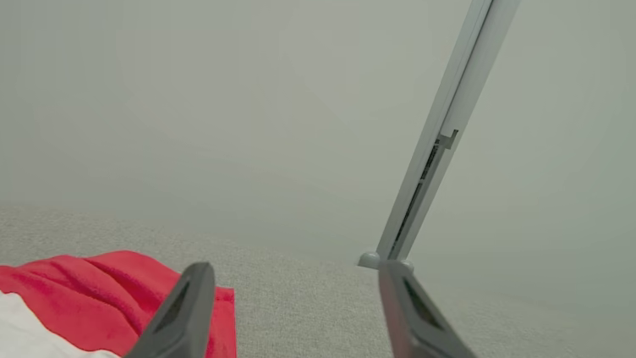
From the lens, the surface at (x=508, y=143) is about 75.0 cm away.
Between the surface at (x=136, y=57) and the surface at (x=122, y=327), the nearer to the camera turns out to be the surface at (x=122, y=327).
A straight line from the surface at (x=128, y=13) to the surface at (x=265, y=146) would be 29.0 cm long.
